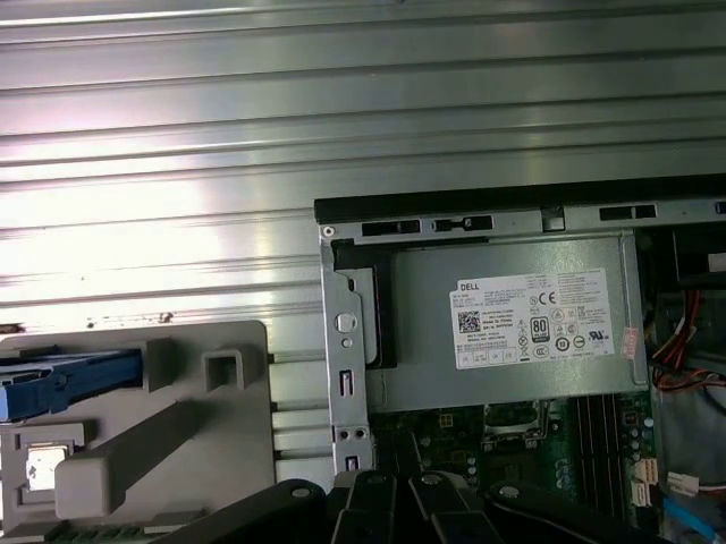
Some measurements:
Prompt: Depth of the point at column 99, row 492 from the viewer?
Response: Maybe 224 millimetres.

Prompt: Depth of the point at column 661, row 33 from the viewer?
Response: Maybe 391 millimetres.

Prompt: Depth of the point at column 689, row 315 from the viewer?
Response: Maybe 317 millimetres.

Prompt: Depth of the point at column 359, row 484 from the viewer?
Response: Maybe 110 millimetres.

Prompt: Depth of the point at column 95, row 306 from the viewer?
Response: Maybe 374 millimetres.

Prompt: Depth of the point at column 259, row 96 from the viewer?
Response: Maybe 383 millimetres.

